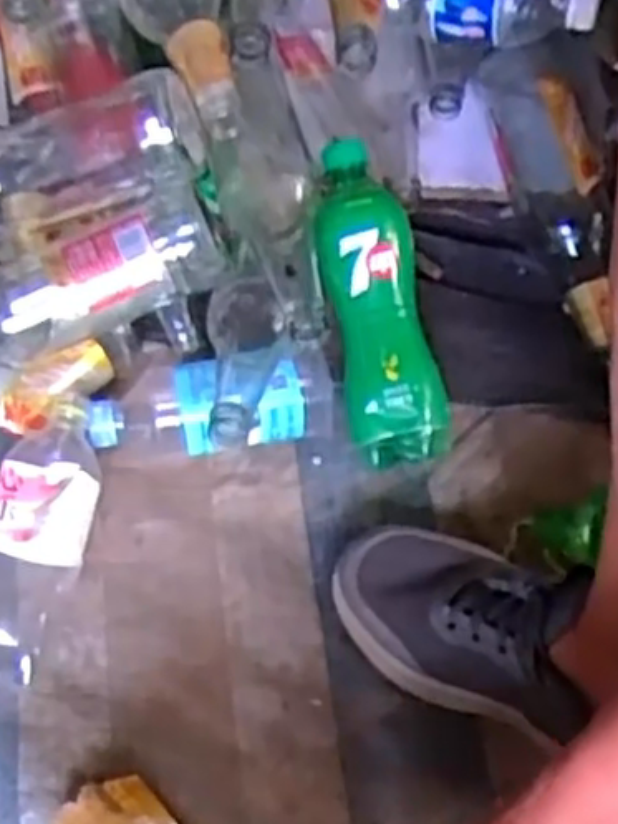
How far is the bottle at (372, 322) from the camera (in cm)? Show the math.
Edges: (343, 138), (408, 462)
Physical size ≈ 22.7 cm
Size in the image = sqrt((408 - 343)^2 + (462 - 138)^2) = 330 px
Focal length ≈ 1070 px
Depth = focal length * physical size / size in the image = 1070 * 22.7 / 330 = 73.6 cm
